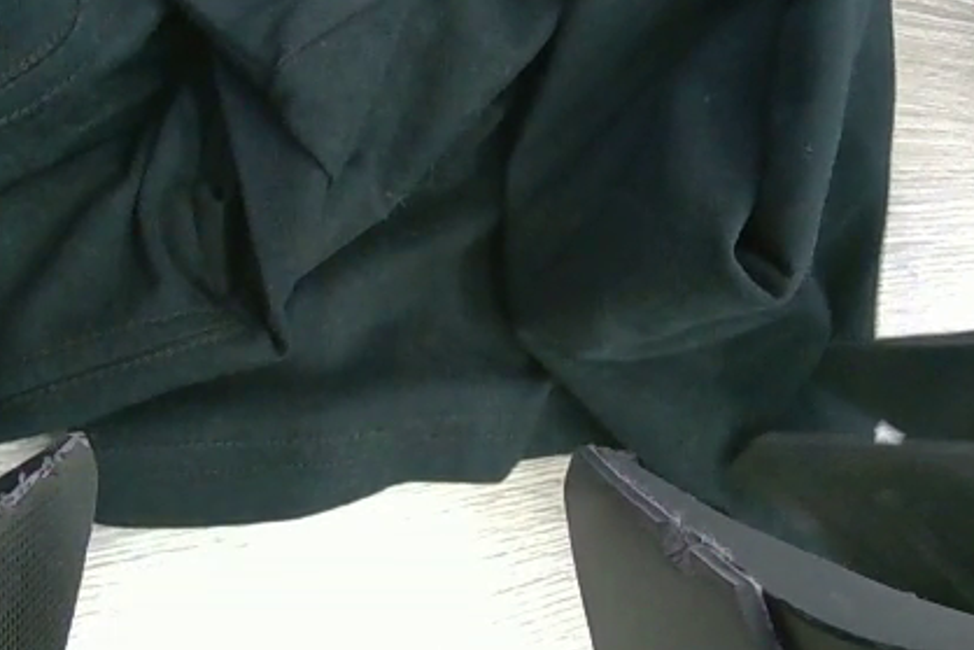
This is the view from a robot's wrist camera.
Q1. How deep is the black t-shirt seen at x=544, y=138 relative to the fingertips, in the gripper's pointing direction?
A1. 11.8 centimetres

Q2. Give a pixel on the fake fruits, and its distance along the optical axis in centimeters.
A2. not in frame

